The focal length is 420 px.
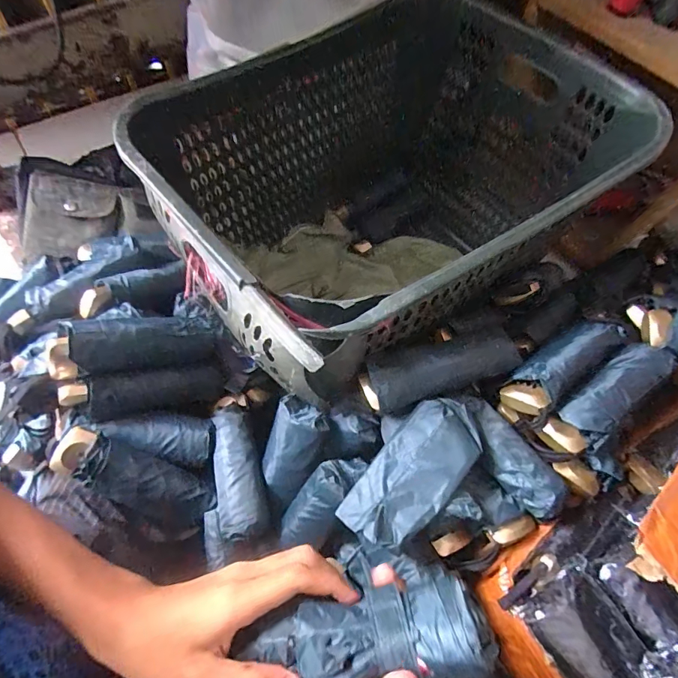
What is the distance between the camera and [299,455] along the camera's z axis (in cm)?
46.5

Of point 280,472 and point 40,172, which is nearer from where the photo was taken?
point 280,472

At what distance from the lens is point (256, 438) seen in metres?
0.506

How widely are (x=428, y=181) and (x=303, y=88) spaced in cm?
28.4

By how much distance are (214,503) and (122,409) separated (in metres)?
0.151

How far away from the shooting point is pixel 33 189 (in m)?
0.633

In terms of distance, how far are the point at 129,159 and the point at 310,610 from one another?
1.366 feet

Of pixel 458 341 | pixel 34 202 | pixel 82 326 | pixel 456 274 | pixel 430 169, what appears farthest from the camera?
pixel 430 169

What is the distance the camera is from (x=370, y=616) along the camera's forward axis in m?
0.241

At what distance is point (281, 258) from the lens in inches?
29.56

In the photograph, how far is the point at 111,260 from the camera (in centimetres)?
55.7

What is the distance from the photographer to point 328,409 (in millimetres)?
462

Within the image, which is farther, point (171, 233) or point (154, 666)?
point (171, 233)

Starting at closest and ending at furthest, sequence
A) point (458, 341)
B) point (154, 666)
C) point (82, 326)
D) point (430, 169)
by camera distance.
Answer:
point (154, 666) → point (82, 326) → point (458, 341) → point (430, 169)

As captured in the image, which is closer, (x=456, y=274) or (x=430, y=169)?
(x=456, y=274)

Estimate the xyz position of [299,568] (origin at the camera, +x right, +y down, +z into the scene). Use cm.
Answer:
(-2.5, 14.4, 26.2)

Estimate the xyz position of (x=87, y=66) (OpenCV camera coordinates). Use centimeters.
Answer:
(-45.7, -49.4, 78.5)

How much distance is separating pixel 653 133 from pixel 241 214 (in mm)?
536

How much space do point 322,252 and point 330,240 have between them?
0.026 m

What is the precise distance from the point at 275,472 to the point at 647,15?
0.732 meters

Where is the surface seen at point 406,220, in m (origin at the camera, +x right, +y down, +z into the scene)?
(0.128, -0.225, 0.816)

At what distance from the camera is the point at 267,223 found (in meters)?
0.710

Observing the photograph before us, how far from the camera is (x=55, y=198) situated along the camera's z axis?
0.633 meters
